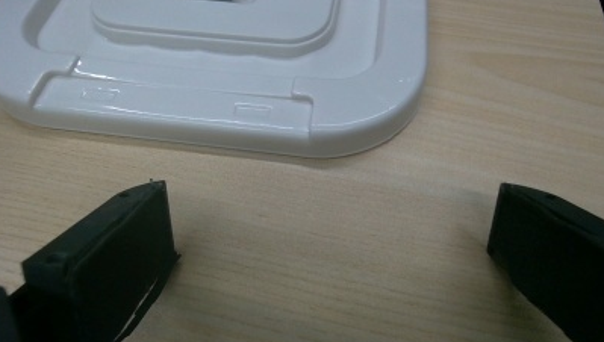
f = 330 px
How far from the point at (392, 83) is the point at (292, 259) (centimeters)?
6.6 cm
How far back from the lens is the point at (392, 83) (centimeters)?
11.0 cm
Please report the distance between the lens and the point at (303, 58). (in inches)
4.9 in
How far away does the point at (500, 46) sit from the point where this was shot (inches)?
5.4 in
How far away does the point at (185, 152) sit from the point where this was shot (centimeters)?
11.2 cm
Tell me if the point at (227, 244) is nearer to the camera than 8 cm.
no
